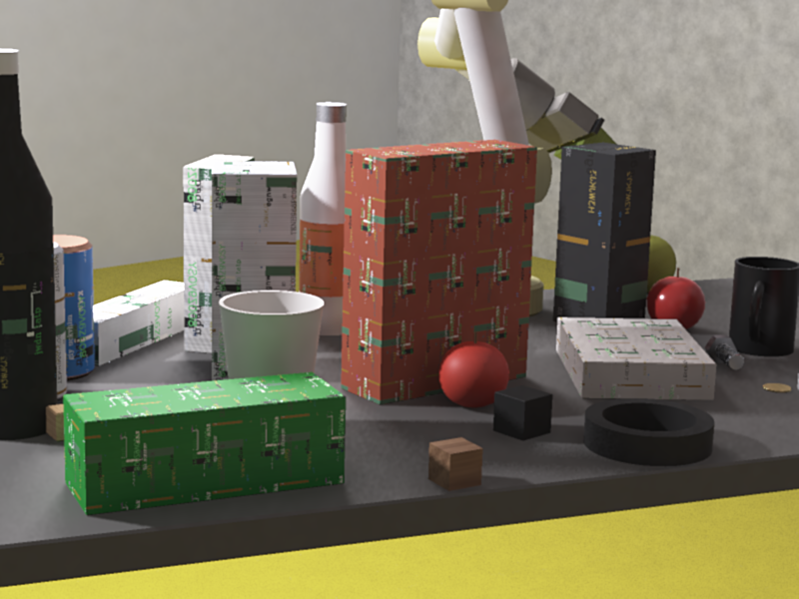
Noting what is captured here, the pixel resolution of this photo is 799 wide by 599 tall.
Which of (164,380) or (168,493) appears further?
(164,380)

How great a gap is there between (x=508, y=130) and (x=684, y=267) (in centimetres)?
323.2

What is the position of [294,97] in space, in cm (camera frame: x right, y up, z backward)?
(-35.9, 68.9, -521.5)

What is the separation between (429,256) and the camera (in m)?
1.32

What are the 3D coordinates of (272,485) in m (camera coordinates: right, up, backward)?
(-0.092, -0.134, -1.106)

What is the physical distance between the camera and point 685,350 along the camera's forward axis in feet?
4.58

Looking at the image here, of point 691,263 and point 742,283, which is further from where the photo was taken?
point 691,263

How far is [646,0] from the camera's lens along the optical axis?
4.69 m

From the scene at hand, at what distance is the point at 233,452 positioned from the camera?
3.569ft

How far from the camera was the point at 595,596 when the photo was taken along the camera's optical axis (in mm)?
2476

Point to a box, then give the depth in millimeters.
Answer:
(433, 261), 1328 millimeters

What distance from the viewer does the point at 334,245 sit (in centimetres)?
153.1

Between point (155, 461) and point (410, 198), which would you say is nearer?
point (155, 461)

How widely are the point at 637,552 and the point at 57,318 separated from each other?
5.249 ft

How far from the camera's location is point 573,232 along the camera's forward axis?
1.60 m

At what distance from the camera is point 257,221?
1350 mm

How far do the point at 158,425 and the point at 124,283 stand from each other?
3.61 m

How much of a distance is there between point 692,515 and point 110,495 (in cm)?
195.3
